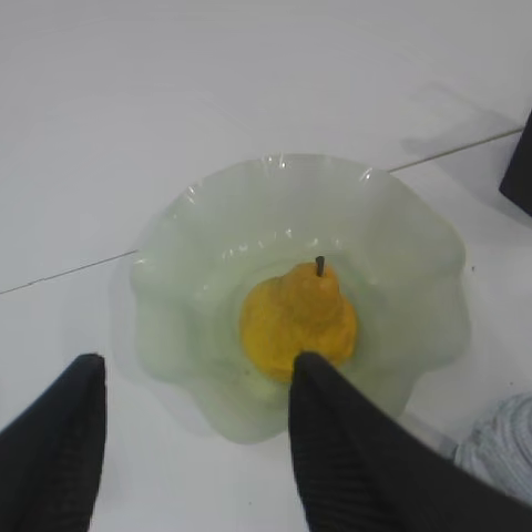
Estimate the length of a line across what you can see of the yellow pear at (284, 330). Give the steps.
Actual size ≈ 7.0 cm
Edges: (245, 349), (347, 300)
Apparent size = √((347 − 245)² + (349 − 300)²) = 113 px
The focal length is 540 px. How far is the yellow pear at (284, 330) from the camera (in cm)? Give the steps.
Distance from the camera = focal length × actual size / apparent size = 540 × 7.0 / 113 = 33.5 cm
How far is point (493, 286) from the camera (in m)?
0.387
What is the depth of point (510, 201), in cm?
42.5
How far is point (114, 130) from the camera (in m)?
0.560
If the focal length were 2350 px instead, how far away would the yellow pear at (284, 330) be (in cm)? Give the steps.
Distance from the camera = focal length × actual size / apparent size = 2350 × 7.0 / 113 = 145.6 cm
